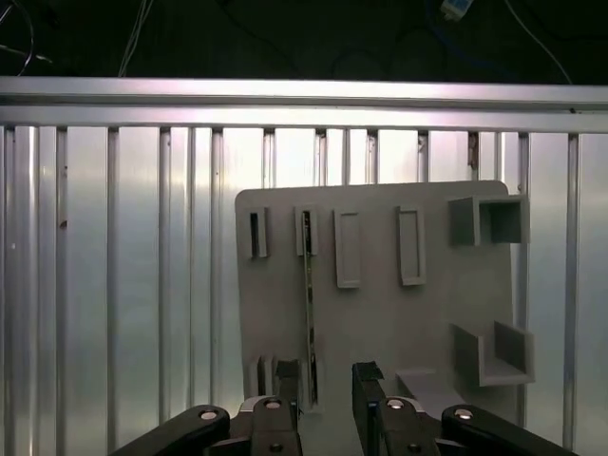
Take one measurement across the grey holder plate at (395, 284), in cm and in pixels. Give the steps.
Physical size ≈ 20.6 cm
Edge pixels: (241, 324), (511, 314)
Size in pixels = √((511 - 241)² + (324 - 314)²) = 270 px
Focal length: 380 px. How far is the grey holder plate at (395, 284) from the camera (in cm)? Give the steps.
Distance = focal length × physical size / size in pixels = 380 × 20.6 / 270 = 29.0 cm
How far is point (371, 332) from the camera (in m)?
0.283
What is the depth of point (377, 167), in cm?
29.0
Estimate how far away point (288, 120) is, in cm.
28.9
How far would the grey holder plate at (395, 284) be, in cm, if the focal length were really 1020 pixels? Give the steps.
Distance = focal length × physical size / size in pixels = 1020 × 20.6 / 270 = 77.8 cm
